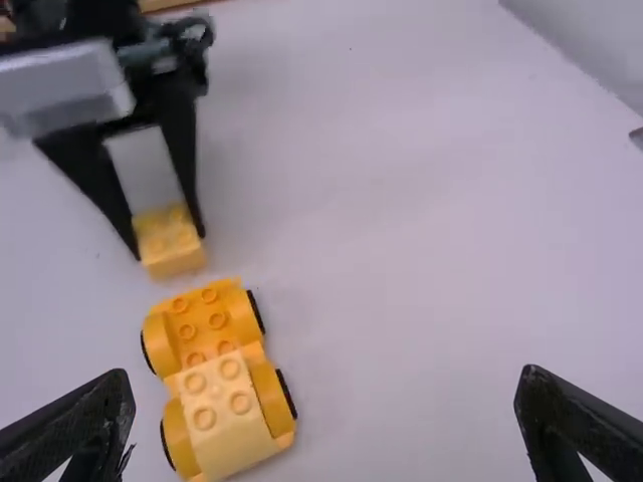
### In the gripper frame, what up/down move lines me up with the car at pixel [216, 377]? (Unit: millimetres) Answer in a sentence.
It's 59 mm down.

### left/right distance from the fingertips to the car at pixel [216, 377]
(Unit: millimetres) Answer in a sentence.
My estimate is 49 mm left.

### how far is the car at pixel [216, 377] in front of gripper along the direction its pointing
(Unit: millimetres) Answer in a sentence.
The car at pixel [216, 377] is 64 mm ahead.

